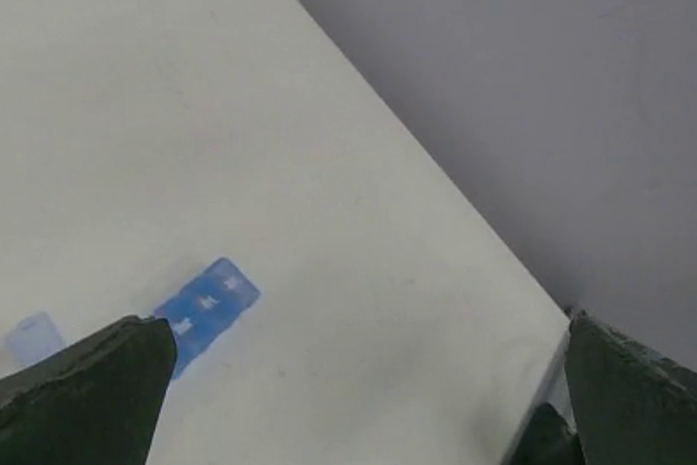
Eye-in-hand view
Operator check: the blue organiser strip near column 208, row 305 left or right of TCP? left
